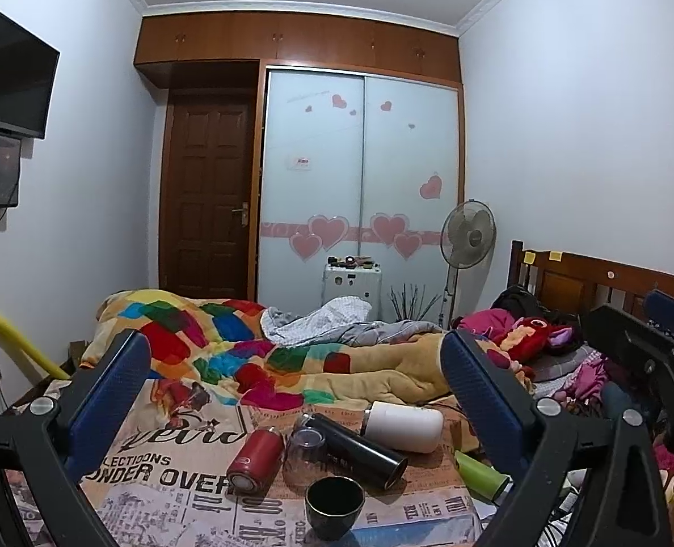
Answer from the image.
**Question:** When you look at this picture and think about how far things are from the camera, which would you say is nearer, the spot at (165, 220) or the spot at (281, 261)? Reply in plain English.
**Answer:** Closer: the spot at (281, 261)

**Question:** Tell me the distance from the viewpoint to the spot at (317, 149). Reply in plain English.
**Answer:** About 2.44 metres.

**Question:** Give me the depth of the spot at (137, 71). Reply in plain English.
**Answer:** Maybe 2.12 metres.

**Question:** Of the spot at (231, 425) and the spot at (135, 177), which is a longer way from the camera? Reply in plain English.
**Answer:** The spot at (135, 177), I'd say.

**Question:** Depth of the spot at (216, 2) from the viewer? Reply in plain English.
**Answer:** Somewhere near 1.99 metres.

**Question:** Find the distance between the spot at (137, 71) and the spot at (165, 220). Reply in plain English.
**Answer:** That's roughly 1.41 metres.

